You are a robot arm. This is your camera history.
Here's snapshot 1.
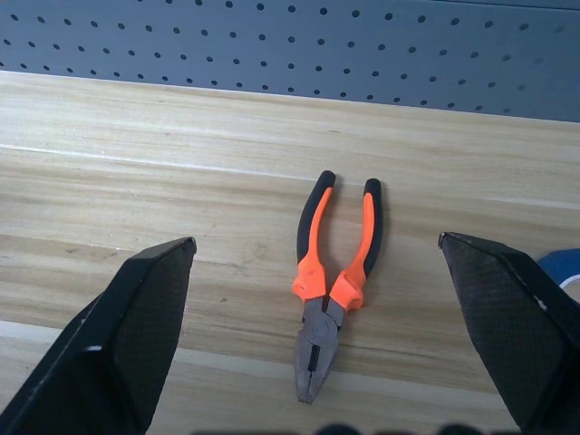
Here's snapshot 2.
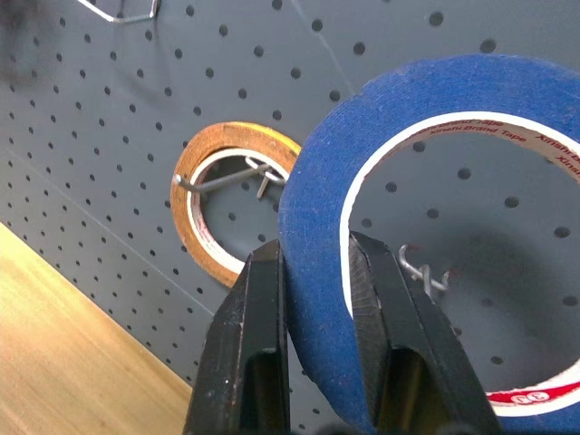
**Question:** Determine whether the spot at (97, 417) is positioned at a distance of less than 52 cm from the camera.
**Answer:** Yes

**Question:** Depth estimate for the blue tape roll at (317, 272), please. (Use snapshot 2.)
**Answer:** 8.8 cm

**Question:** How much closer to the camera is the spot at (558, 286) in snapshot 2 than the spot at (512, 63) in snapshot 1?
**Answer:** 12.2 cm

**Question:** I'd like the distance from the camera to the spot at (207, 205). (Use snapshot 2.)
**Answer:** 22.5 cm

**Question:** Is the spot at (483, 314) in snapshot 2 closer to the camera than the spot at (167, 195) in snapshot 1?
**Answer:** Yes

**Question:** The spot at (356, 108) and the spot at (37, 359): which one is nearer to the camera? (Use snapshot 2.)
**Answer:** The spot at (356, 108)

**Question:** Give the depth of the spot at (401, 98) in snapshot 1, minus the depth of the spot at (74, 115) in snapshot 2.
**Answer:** 5.7 cm

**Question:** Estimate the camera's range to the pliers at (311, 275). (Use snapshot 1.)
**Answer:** 20.4 cm

